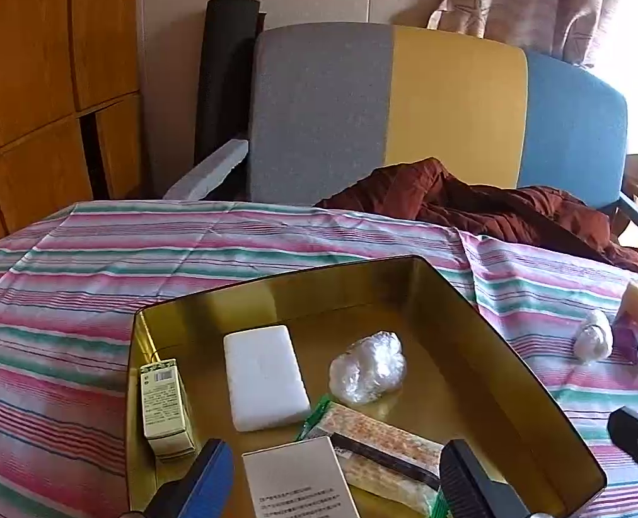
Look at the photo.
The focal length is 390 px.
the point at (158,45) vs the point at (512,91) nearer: The point at (512,91).
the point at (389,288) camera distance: 0.388 metres.
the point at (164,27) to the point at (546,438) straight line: 1.549 metres.
